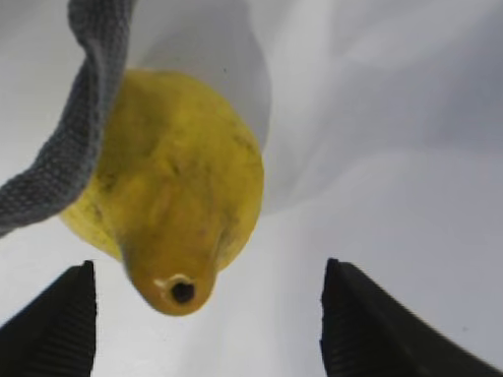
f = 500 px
Question: How far must the end effector travel sideways and vertically to aim directly at the pear at <173, 191> in cm?
Answer: left 1 cm, up 2 cm

Question: tcp to the pear at <173, 191> along the approach axis, how far
Answer in cm.
Answer: ~2 cm

